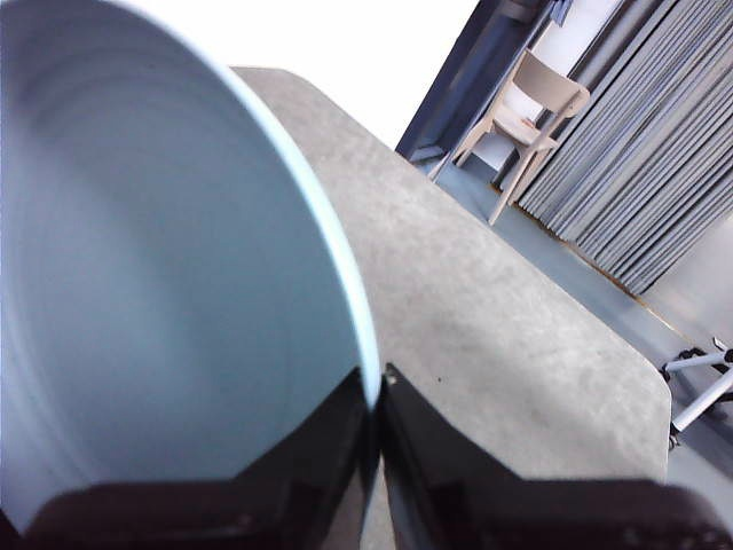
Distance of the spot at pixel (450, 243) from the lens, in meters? 0.724 m
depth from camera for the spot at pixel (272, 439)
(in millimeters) 157 mm
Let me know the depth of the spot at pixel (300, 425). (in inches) 3.8 in
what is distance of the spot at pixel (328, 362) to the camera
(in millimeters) 139 mm
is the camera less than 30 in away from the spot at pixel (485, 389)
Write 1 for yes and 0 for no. 1
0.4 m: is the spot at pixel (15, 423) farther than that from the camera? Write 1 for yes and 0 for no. 0
